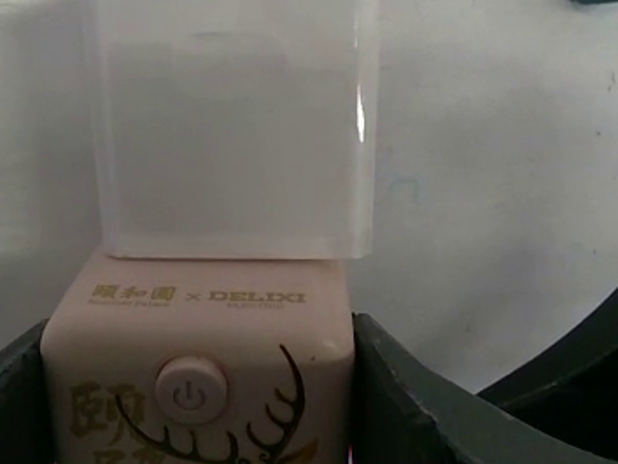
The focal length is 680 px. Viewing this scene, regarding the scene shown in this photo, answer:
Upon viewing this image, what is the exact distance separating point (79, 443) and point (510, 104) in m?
0.189

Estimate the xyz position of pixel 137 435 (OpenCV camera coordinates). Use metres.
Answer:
(-0.030, 0.035, 0.116)

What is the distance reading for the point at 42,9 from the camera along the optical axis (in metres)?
0.157

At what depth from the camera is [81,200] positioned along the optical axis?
0.171 metres

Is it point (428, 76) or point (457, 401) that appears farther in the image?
point (428, 76)

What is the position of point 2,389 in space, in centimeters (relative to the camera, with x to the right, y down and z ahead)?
(-4.7, 2.4, 10.1)

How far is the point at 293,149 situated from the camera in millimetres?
130

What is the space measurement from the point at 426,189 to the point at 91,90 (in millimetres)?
134

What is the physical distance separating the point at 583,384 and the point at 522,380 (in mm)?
16

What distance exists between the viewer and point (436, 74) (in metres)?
0.226

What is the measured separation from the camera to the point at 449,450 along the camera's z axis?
0.081 m

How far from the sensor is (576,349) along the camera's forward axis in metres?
0.170

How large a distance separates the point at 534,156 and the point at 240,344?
0.178 meters

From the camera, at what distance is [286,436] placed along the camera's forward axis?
0.385 ft

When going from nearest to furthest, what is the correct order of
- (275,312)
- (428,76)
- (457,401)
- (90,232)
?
(457,401) → (275,312) → (90,232) → (428,76)

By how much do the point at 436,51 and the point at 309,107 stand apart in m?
0.110

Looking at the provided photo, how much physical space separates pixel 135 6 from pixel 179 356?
0.064 m

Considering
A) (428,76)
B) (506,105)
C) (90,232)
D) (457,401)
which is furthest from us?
(506,105)

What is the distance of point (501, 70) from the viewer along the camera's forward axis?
0.241m

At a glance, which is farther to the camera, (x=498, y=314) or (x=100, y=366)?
(x=498, y=314)

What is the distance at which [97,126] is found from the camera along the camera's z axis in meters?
0.127

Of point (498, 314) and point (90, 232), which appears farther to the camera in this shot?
point (498, 314)

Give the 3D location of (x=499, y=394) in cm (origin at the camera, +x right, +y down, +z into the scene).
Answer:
(4.8, 4.1, 18.0)
